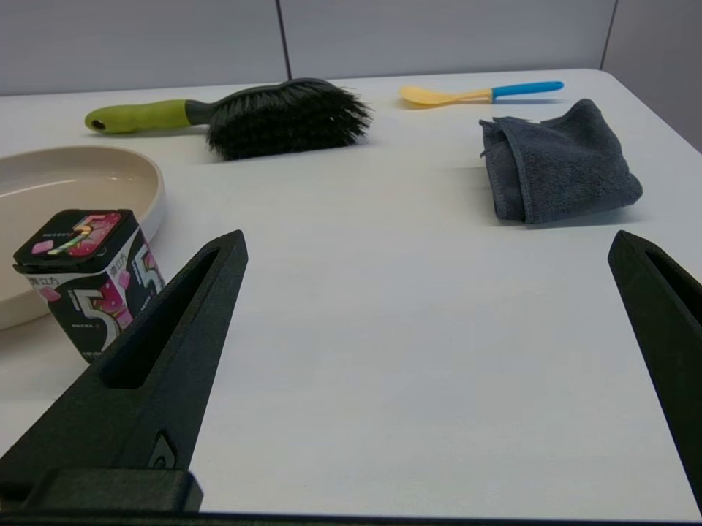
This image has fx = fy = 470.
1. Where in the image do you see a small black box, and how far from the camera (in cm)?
<90, 280>, 25 centimeters
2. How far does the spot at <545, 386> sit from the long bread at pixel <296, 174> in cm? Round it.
The camera can't see the long bread from here.
